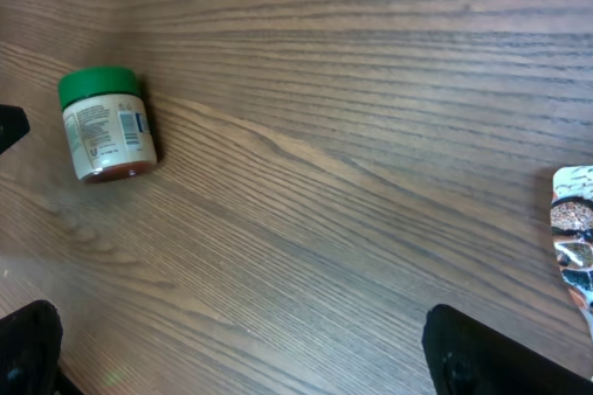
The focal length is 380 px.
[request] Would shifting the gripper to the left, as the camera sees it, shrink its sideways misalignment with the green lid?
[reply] Yes.
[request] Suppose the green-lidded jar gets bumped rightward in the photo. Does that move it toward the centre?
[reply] Yes.
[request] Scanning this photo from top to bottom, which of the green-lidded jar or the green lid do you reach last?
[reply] The green-lidded jar.
